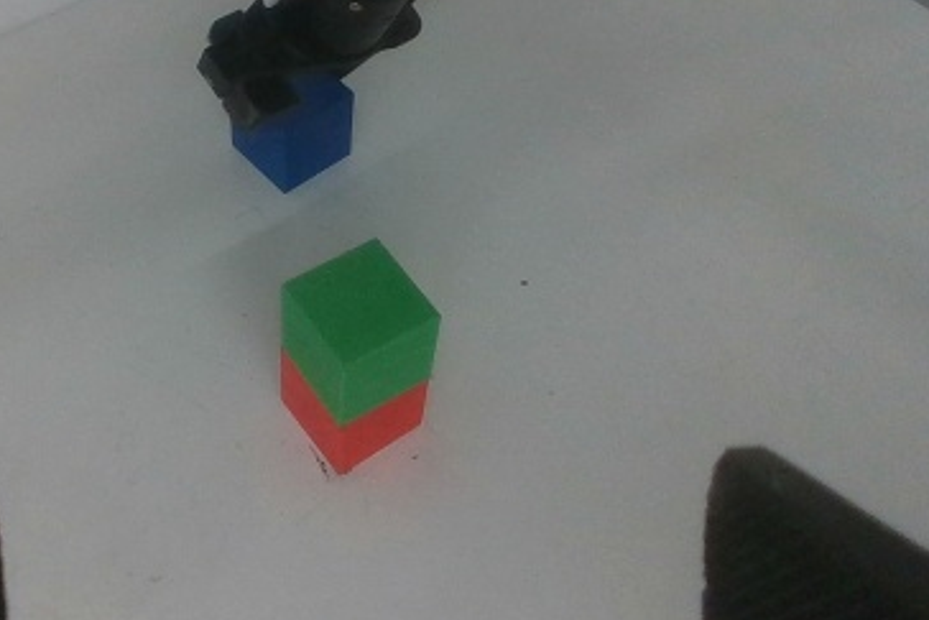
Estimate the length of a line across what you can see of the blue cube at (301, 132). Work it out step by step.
Real span ≈ 6.8 cm
Endpoints: (258, 167), (350, 94)
Span in pixels = √((350 - 258)² + (167 - 94)²) = 117 px
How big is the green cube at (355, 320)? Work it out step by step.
Real span ≈ 6.6 cm
Endpoints: (324, 264), (396, 393)
Span in pixels = √((396 - 324)² + (393 - 264)²) = 148 px
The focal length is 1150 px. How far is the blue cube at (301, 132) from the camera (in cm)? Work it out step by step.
Distance from the camera = focal length · real span / span in pixels = 1150 · 6.8 / 117 = 66.8 cm
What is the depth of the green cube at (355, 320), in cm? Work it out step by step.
Distance from the camera = focal length · real span / span in pixels = 1150 · 6.6 / 148 = 51.3 cm
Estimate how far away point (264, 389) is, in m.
0.577
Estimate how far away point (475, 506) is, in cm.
53.7
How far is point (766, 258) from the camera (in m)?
0.617
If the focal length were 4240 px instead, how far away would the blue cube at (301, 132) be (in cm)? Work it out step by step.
Distance from the camera = focal length · real span / span in pixels = 4240 · 6.8 / 117 = 246.4 cm
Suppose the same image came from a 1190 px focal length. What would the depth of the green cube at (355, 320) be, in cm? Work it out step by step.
Distance from the camera = focal length · real span / span in pixels = 1190 · 6.6 / 148 = 53.1 cm
